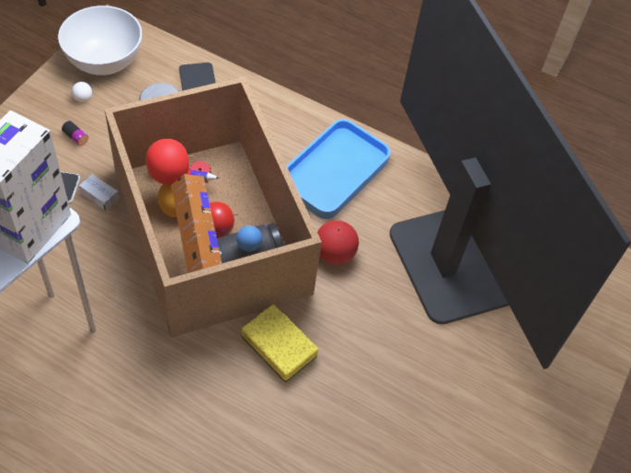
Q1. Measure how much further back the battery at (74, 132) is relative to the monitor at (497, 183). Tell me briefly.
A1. Roughly 34 cm farther from the camera.

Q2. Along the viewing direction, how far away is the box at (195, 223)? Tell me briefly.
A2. Roughly 146 cm from the viewpoint.

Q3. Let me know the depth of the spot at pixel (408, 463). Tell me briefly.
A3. Depth: 143 cm.

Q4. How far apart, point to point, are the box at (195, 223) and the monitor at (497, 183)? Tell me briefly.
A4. It's about 48 cm.

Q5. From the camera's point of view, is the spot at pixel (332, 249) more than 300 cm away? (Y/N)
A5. N

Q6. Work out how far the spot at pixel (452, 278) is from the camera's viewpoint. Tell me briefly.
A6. It's about 162 cm away.

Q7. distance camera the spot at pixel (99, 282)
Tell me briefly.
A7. The spot at pixel (99, 282) sits about 157 cm away.

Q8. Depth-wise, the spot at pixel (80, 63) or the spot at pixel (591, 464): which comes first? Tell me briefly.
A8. The closer one is the spot at pixel (591, 464).

